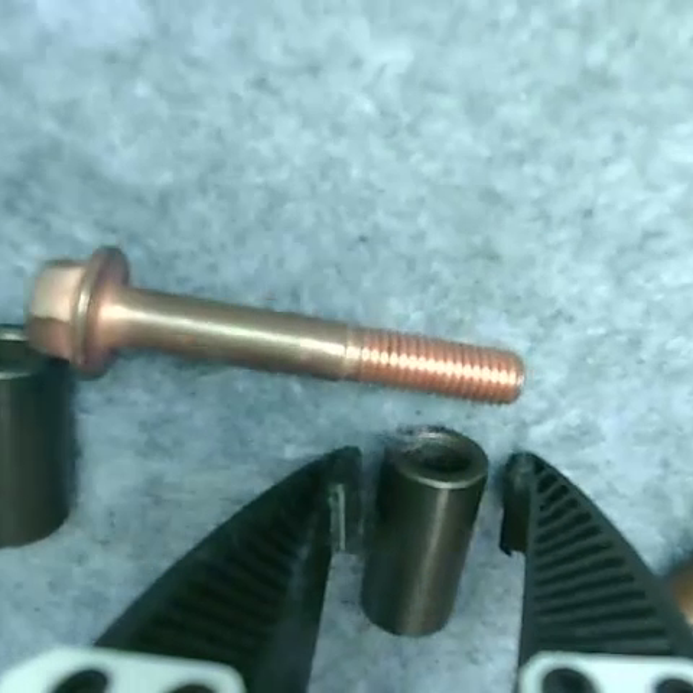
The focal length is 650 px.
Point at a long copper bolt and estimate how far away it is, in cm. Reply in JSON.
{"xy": [270, 340], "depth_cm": 10.1}
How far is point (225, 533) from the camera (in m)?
0.10
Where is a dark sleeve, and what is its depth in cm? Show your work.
Pixel: (422, 536)
Edges: (391, 631), (446, 429)
Size in pixels = √((446 − 391)² + (631 − 429)²) = 209 px
Actual size ≈ 3.7 cm
Distance from the camera = focal length × actual size / size in pixels = 650 × 3.7 / 209 = 11.5 cm
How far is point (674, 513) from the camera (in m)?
0.12
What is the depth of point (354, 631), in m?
0.14
